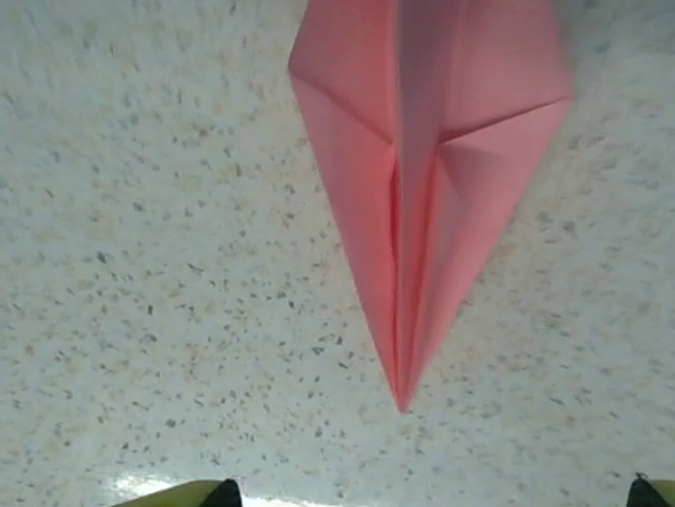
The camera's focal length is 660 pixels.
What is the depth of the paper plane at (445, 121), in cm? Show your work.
True size ≈ 9.7 cm
Edges: (314, 149), (570, 96)
Size in pixels = √((570 - 314)² + (149 - 96)²) = 261 px
Distance = focal length · true size / size in pixels = 660 · 9.7 / 261 = 24.5 cm
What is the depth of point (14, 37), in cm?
26.3
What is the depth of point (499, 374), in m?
0.259
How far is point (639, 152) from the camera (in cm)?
24.7
